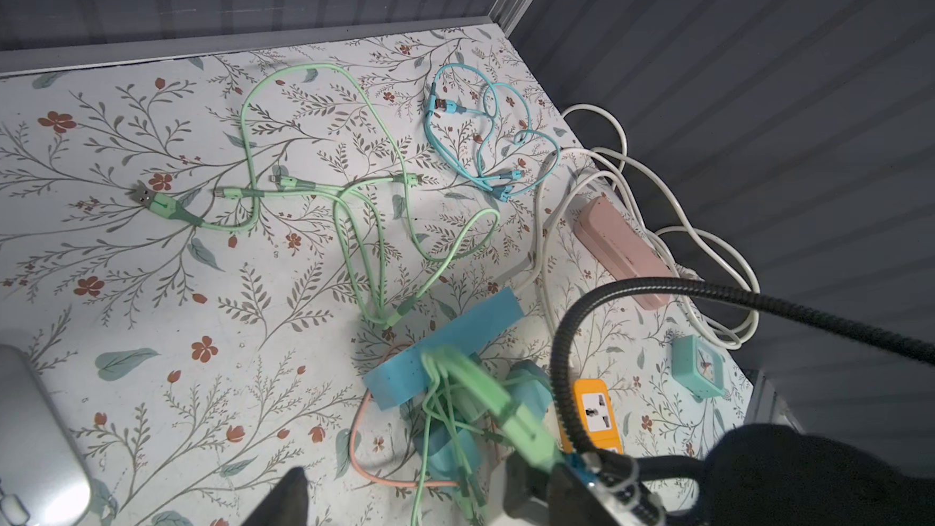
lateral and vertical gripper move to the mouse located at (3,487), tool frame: left by 8 inches, down by 3 inches
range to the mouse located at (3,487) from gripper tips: 9 inches
